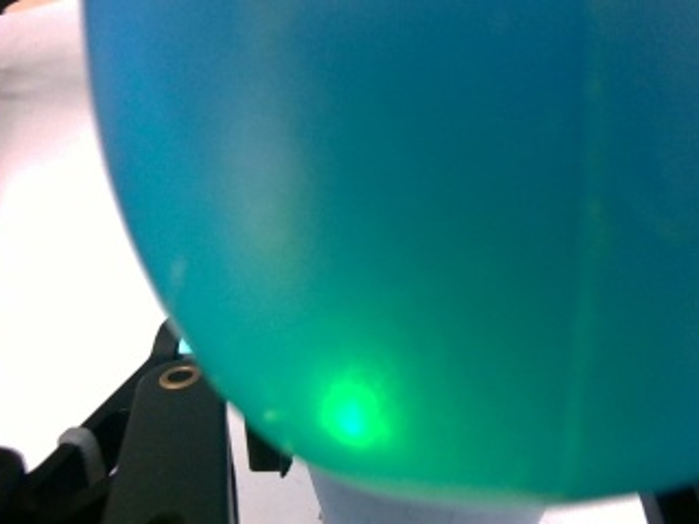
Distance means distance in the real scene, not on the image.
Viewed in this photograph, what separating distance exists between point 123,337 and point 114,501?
0.563ft

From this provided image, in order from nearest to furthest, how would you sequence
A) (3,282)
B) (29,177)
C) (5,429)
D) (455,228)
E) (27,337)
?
1. (455,228)
2. (5,429)
3. (27,337)
4. (3,282)
5. (29,177)

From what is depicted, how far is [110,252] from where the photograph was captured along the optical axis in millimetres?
246

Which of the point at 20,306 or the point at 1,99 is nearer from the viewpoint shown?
the point at 20,306

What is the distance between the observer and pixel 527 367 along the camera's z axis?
52mm

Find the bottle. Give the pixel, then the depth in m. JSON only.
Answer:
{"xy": [448, 219], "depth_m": 0.048}

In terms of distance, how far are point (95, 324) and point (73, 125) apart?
0.17m

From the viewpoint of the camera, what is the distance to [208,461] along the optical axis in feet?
0.21

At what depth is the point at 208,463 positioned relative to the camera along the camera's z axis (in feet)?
0.21

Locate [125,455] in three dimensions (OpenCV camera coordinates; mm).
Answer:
(-30, 26, 65)

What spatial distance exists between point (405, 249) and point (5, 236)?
11.14 inches

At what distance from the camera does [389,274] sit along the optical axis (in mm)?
51

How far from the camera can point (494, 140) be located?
0.148ft

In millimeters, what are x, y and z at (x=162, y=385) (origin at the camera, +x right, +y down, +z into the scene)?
(-31, 20, 78)

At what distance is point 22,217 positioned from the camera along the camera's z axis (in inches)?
10.52

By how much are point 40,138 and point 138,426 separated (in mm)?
316

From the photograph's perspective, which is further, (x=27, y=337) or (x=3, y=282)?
(x=3, y=282)

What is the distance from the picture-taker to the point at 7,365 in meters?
0.21
